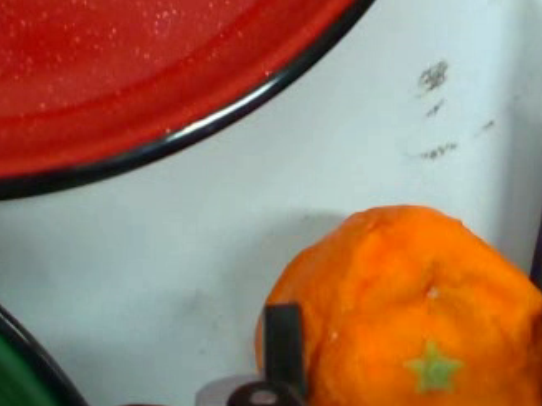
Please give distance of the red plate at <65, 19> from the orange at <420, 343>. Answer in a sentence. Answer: They're about 0.123 meters apart.
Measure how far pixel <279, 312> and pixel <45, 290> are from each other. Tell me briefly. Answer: Straight line: 0.075 meters.
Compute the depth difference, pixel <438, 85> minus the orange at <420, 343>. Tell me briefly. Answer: About 0.075 meters.
